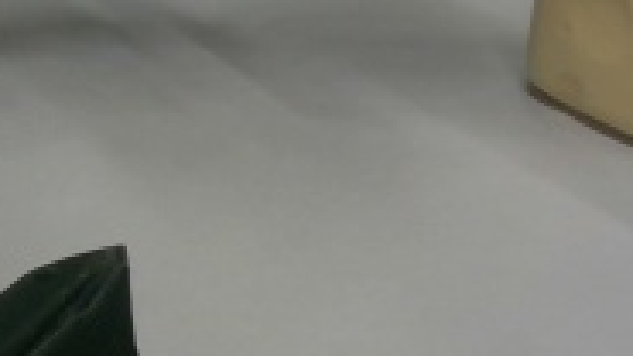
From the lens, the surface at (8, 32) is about 387 mm away.
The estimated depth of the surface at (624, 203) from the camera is 269 mm.
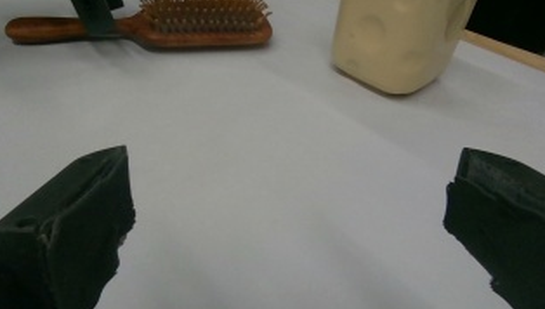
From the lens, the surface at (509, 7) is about 1561 mm away.
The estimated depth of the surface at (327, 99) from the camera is 303 mm.
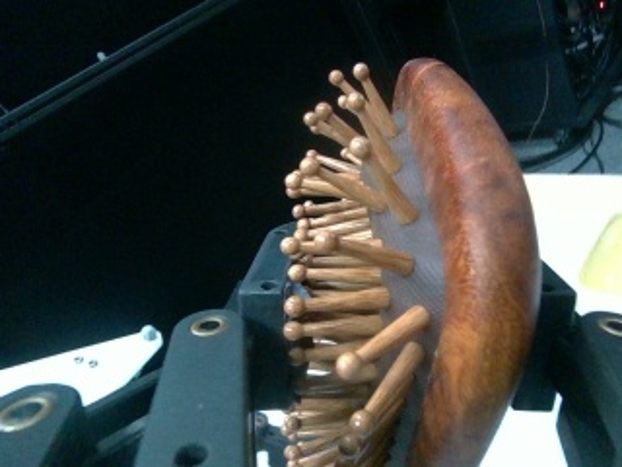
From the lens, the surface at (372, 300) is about 84 mm away.
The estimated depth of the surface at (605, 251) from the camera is 218 mm.
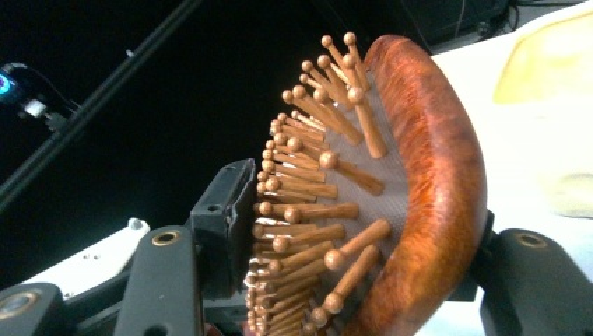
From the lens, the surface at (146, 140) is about 1004 mm away.
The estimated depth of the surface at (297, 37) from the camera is 1297 mm.
